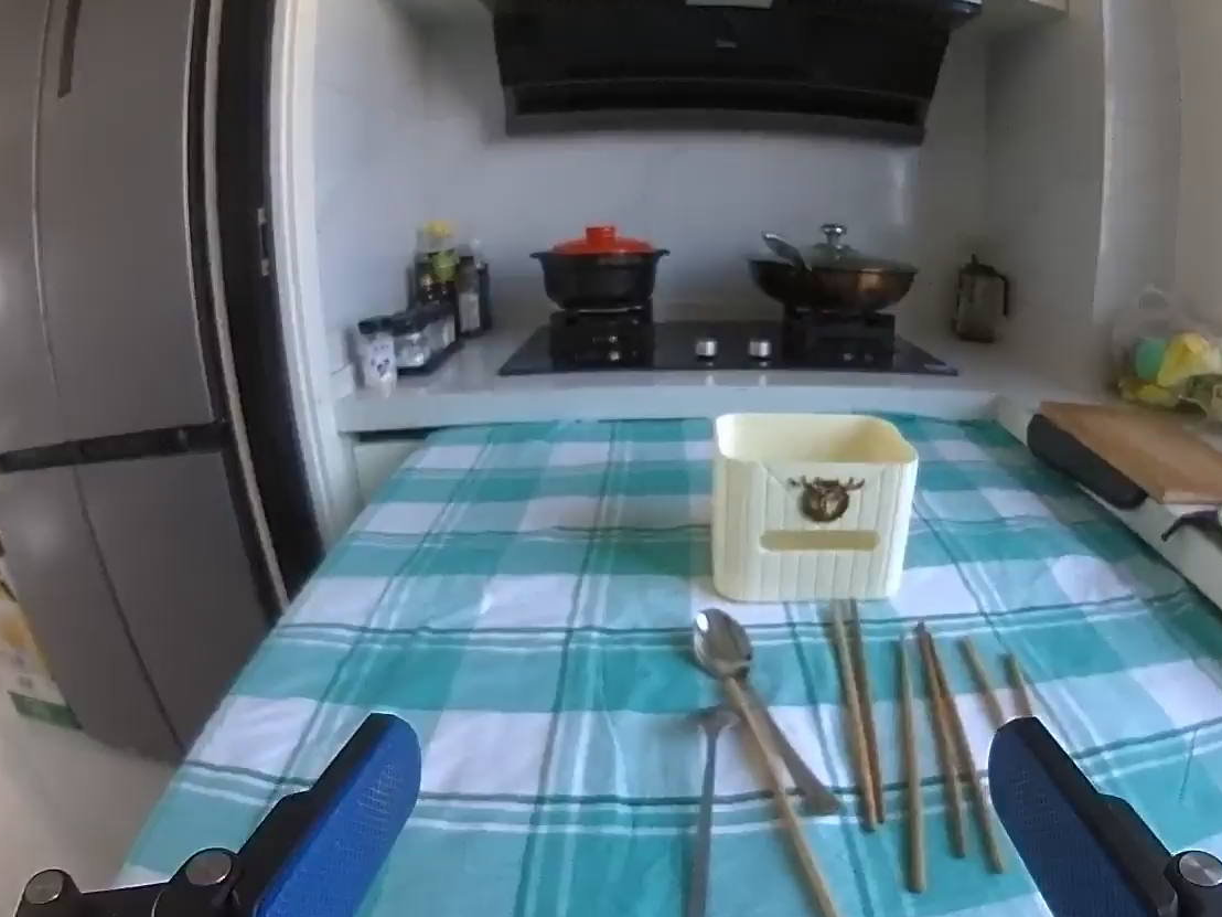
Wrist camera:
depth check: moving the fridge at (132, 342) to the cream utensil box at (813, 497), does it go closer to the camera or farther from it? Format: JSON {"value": "closer"}
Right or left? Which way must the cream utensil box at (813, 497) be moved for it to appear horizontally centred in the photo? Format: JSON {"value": "left"}
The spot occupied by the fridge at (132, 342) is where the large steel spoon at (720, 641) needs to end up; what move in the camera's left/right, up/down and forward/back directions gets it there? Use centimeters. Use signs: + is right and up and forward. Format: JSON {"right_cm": -93.4, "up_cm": 38.2, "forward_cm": 29.6}
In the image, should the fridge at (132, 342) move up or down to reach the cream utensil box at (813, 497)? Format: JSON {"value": "down"}
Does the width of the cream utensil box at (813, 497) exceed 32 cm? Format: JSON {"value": false}
